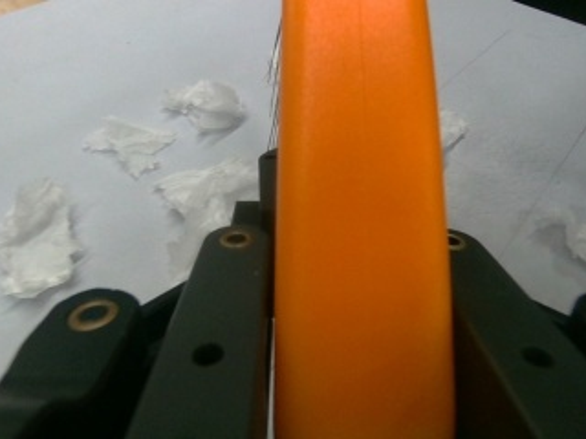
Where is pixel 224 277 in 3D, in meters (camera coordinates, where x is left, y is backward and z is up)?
(0.013, -0.073, -0.011)

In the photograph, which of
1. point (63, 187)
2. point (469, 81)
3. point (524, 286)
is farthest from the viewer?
point (469, 81)

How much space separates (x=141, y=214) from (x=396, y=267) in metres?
0.168

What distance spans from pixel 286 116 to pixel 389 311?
0.038 meters

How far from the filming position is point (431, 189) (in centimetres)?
6.8

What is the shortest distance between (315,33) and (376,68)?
0.013 meters

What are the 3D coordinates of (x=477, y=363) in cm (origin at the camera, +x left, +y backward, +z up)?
(-2.7, -5.9, -2.1)

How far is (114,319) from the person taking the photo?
6.5cm

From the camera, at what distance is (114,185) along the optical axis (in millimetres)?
214

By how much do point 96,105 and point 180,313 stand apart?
23.4 centimetres

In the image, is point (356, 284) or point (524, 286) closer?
point (356, 284)

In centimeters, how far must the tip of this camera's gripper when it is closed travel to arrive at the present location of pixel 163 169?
14.1

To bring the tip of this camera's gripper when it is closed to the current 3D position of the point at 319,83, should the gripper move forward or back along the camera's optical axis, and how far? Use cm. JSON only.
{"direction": "back", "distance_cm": 3.7}

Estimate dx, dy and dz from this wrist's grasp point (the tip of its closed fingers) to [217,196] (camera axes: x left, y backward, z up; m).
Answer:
(0.044, -0.097, 0.007)

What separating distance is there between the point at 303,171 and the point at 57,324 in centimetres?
4.7

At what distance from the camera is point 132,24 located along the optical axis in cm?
31.4

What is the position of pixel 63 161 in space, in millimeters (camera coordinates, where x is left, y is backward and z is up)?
(129, -222, 32)

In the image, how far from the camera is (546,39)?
1.117 feet

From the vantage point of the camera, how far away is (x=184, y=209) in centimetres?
20.1

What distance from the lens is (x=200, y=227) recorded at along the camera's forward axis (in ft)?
0.640

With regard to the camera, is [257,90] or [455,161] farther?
[257,90]

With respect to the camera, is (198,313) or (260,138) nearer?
(198,313)

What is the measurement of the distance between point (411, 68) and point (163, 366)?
0.064 m

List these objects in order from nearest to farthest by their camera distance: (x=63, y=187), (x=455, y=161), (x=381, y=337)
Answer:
(x=381, y=337), (x=63, y=187), (x=455, y=161)

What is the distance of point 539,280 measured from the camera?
19.2 centimetres

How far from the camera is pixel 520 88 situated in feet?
0.954

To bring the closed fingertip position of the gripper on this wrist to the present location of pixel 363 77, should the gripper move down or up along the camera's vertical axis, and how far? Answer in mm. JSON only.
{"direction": "up", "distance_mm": 21}
